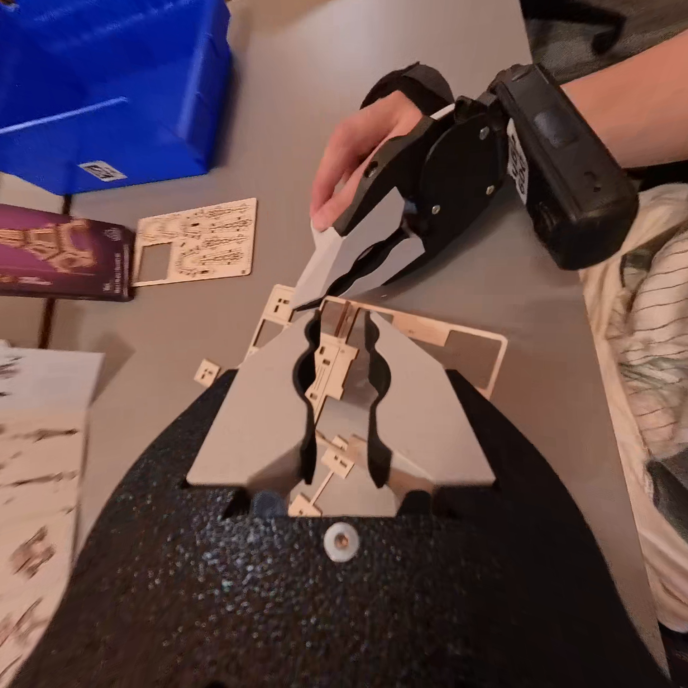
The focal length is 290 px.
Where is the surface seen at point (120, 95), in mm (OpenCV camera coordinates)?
(-326, -364, 423)

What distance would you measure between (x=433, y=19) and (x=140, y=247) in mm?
410

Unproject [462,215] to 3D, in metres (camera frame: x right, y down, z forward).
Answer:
(0.080, -0.087, 0.195)

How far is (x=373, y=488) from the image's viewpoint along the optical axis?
23.5 cm

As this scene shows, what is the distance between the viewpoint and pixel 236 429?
0.246 feet

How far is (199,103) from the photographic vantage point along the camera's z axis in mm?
310

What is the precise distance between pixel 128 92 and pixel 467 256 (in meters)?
0.54

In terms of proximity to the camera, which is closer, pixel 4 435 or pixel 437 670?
pixel 437 670

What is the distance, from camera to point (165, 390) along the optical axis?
0.31 m

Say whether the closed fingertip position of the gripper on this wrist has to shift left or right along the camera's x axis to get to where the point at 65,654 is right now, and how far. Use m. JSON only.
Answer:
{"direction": "left", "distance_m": 0.039}

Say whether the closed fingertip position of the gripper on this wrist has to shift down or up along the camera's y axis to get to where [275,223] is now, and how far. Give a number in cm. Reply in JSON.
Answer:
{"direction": "up", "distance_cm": 11.5}

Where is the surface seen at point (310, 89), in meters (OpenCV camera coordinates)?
(-0.038, -0.290, 0.330)

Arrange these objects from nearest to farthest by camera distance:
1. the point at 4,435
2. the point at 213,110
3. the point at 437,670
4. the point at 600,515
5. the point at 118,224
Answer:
1. the point at 437,670
2. the point at 600,515
3. the point at 4,435
4. the point at 213,110
5. the point at 118,224

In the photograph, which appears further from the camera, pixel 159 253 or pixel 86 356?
pixel 159 253

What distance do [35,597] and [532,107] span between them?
548 mm

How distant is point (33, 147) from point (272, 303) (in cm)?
35.7

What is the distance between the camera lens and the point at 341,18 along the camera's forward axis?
337 millimetres

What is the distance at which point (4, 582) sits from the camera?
0.27 m

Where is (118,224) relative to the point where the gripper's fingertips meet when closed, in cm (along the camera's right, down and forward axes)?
(-29.4, -14.1, 22.3)

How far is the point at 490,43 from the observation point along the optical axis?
0.912 feet

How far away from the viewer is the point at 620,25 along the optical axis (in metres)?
0.89

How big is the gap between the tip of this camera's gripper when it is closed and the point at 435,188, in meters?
0.10

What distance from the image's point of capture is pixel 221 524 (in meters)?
0.05

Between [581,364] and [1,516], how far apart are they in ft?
1.71

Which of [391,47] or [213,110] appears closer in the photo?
[391,47]

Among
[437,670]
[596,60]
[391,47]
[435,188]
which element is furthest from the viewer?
[596,60]

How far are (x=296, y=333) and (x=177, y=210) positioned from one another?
1.116ft
